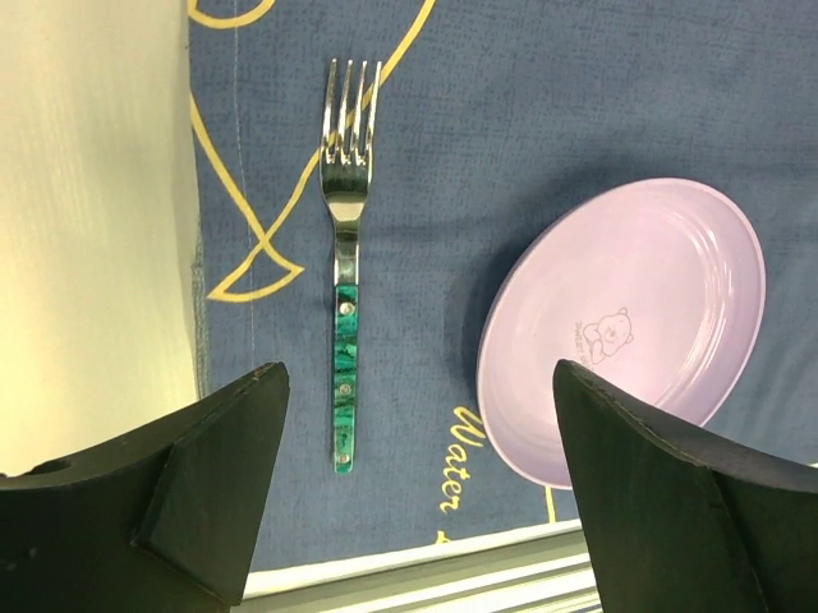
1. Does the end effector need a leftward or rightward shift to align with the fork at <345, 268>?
Left.
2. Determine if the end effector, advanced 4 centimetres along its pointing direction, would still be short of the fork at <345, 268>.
Yes.
